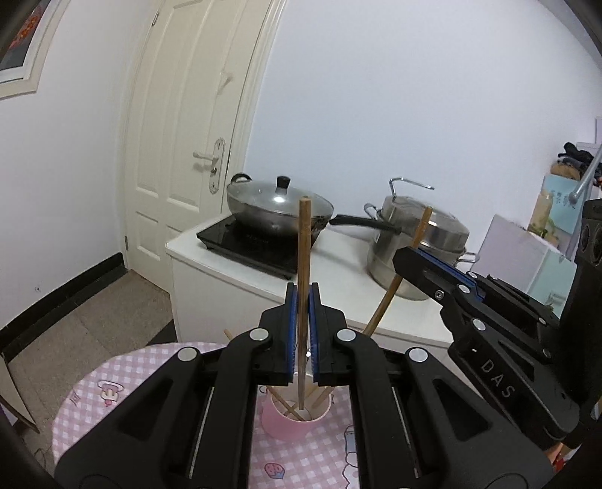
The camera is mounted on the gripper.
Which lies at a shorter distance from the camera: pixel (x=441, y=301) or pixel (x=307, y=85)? Pixel (x=441, y=301)
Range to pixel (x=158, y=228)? Around 118.0 cm
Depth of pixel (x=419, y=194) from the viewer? Around 79.5 cm
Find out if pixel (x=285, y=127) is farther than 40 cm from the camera Yes
